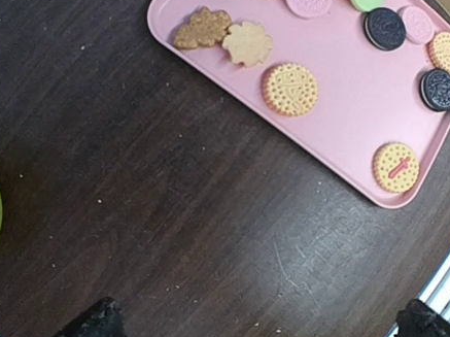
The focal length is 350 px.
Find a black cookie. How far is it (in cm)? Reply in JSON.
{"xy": [384, 27], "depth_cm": 32.1}
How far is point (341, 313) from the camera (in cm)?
30.0
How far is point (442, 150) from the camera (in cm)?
33.5
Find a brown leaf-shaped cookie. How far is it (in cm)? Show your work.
Pixel: (205, 29)
Opposite edges: (177, 30), (231, 24)
Apparent span = √((231 - 177)² + (30 - 24)²) = 54 px
True span ≈ 4.7 cm
Depth = focal length × true span / apparent span = 350 × 4.7 / 54 = 30.5 cm
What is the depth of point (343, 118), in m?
0.315
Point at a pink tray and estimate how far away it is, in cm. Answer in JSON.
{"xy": [370, 106], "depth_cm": 32.1}
